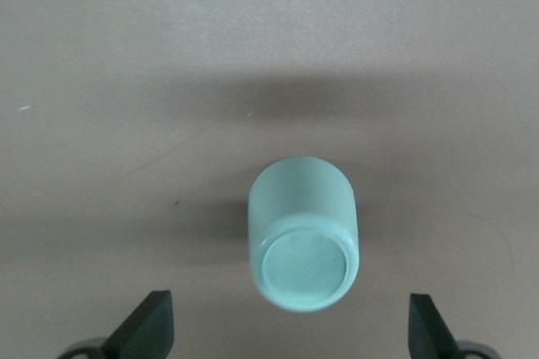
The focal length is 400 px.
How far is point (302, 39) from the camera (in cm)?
25.3
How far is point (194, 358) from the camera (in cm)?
30.6
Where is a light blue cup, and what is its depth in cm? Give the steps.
Pixel: (301, 208)
Endpoints: (249, 237), (356, 230)
Span in the image = √((356 − 249)² + (237 − 230)²) = 107 px
True span ≈ 5.7 cm
Distance from the camera = focal length × true span ÷ span in the image = 400 × 5.7 ÷ 107 = 21.3 cm
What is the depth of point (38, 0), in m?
0.237
